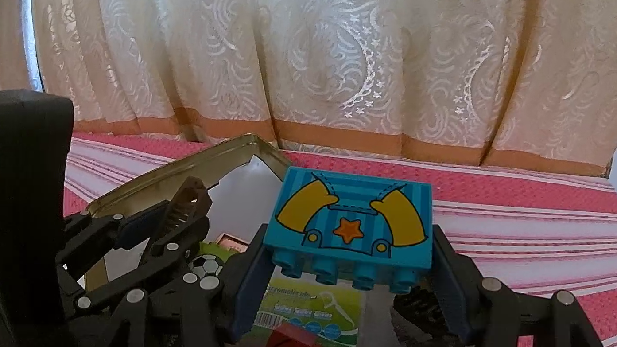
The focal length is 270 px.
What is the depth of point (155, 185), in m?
0.212
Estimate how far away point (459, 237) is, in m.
0.230
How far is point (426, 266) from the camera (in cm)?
8.9
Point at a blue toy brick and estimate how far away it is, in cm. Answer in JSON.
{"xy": [363, 229], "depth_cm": 9.9}
